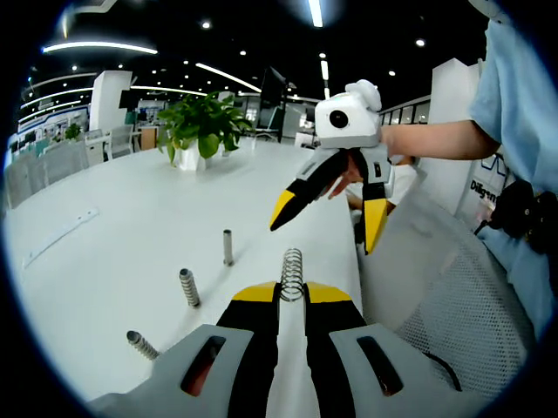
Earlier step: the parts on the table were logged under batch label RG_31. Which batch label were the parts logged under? RG_31
How far away does the bare pin at x=227, y=248 sit from the point where this was shot? I need it in cm. Number only. 24.2
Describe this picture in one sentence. A gripper with yellow-tipped fingers holds a metal coil spring over a white table with three small metal posts and a potted plant, while a person holds a second gripper nearby.
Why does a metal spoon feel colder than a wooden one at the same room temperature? Metal conducts heat away from your hand faster than wood does.
Depth estimate for the spring at x=292, y=274, please. I need it in cm. Number only. 12.7
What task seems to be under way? Handling springs and small metal posts
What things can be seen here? Two grippers, a spring, small metal posts, a potted plant, a white table, chairs, a person
